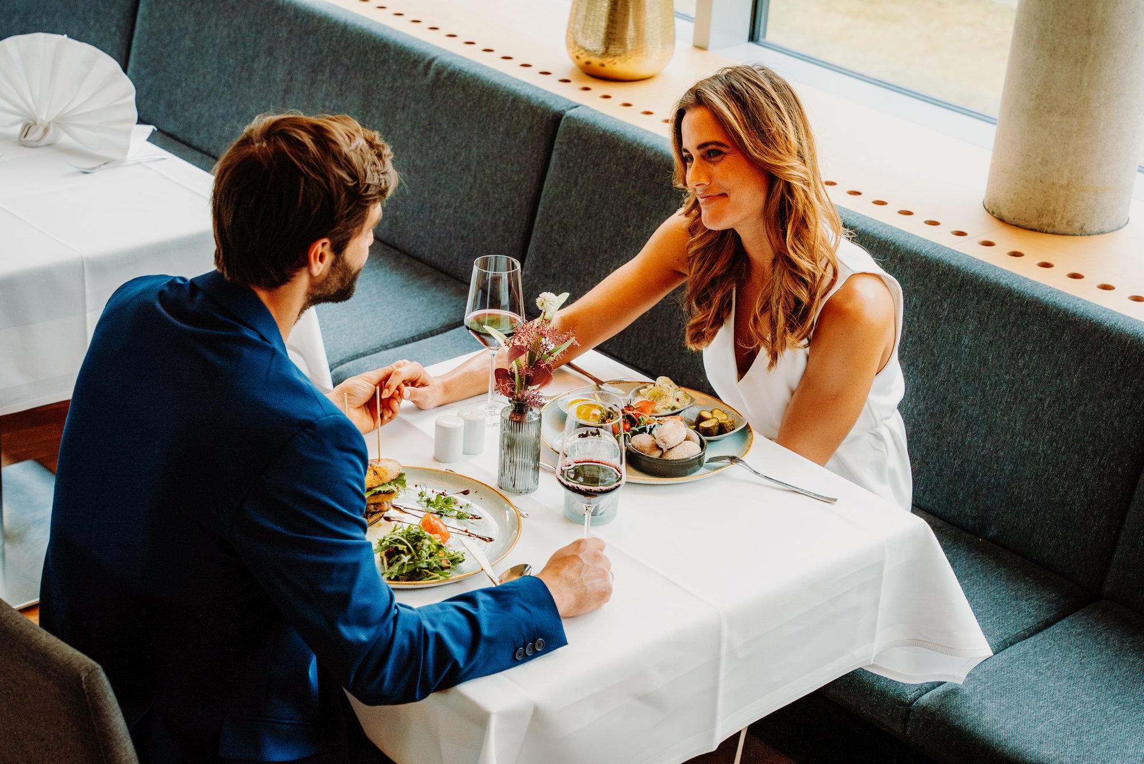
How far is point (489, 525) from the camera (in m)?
3.200
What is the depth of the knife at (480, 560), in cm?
308.6
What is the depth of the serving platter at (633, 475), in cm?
341.1
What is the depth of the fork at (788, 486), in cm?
333.2
